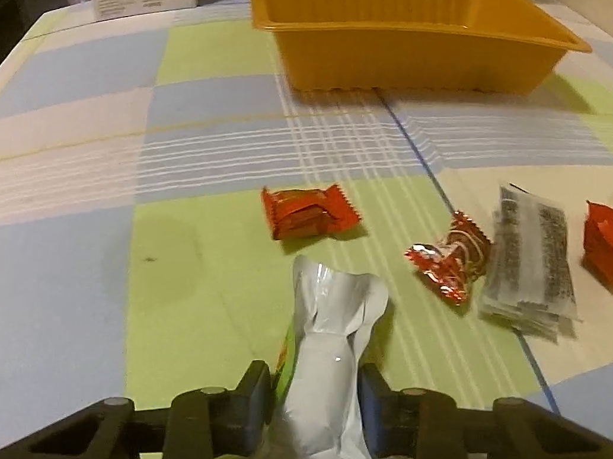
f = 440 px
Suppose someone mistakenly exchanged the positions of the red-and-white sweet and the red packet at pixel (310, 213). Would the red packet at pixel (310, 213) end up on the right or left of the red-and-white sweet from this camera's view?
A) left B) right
B
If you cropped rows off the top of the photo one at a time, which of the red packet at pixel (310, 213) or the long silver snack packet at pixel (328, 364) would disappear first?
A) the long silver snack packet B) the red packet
B
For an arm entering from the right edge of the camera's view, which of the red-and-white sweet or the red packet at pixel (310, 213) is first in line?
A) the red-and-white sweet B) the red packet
A
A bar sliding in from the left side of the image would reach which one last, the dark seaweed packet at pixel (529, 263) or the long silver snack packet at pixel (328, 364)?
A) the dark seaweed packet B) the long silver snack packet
A
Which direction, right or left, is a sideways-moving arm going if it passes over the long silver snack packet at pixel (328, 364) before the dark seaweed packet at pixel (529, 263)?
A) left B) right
B
